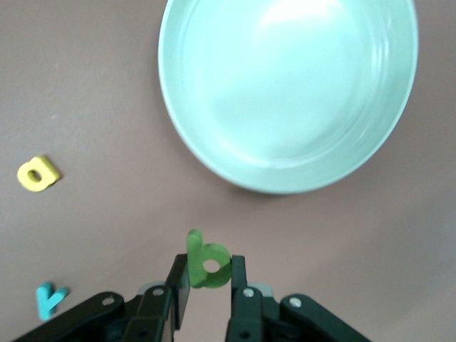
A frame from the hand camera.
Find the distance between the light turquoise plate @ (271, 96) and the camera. 9.0 in
